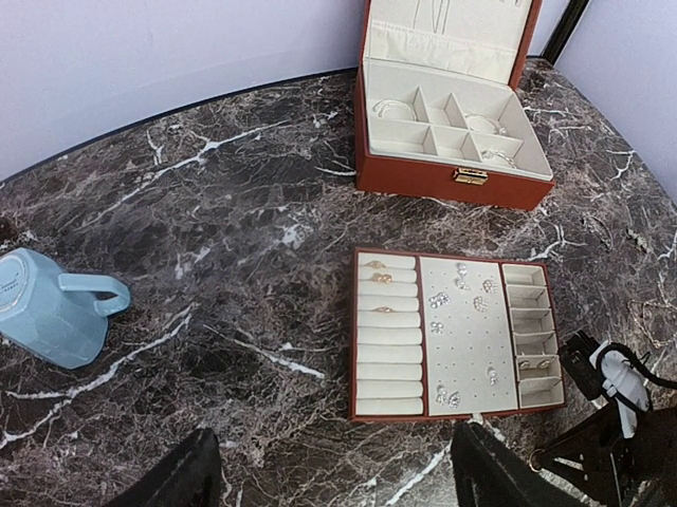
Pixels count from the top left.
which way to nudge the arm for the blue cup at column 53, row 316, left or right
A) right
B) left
B) left
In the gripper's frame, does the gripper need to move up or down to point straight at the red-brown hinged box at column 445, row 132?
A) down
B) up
B) up
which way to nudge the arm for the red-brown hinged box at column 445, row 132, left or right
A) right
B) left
A) right
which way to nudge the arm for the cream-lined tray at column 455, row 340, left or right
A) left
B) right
B) right
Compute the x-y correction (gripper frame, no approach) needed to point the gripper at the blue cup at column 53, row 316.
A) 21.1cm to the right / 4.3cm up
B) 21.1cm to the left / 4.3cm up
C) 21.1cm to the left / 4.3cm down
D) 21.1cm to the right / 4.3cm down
C) 21.1cm to the left / 4.3cm down
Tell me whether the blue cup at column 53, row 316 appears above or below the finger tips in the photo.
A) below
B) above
B) above
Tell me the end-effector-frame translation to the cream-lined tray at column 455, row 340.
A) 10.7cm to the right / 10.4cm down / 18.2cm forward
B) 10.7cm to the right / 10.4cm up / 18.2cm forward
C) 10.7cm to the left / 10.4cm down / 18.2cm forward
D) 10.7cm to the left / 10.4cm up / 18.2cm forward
A) 10.7cm to the right / 10.4cm down / 18.2cm forward
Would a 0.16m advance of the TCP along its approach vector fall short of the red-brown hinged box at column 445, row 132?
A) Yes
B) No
A) Yes
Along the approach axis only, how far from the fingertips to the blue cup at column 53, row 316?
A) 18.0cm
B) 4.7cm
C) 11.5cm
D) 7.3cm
C) 11.5cm
